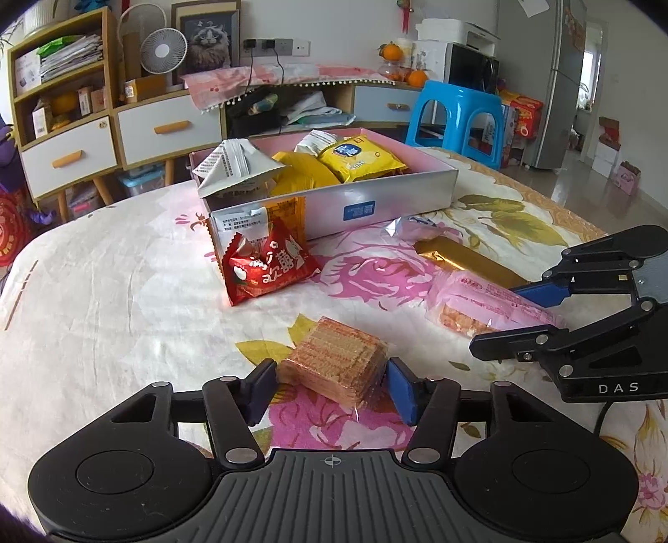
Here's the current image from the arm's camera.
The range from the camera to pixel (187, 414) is 0.086 metres.
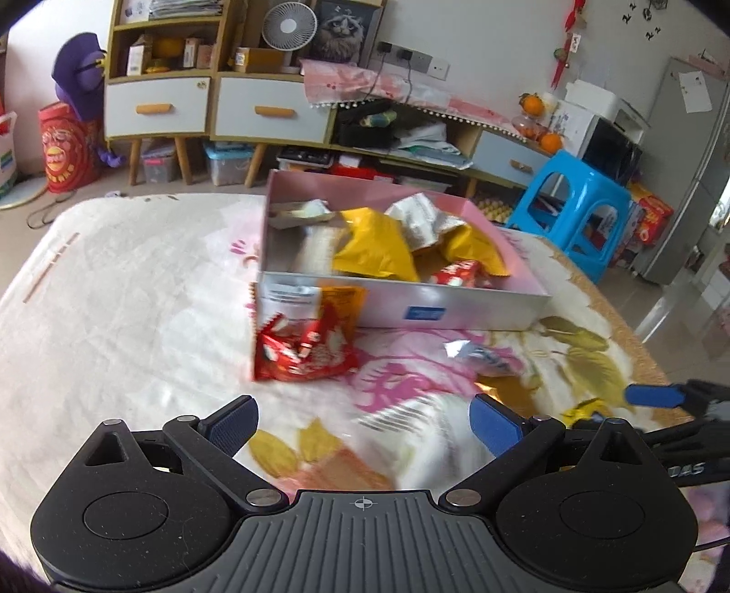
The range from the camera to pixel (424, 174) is 1.185 metres.
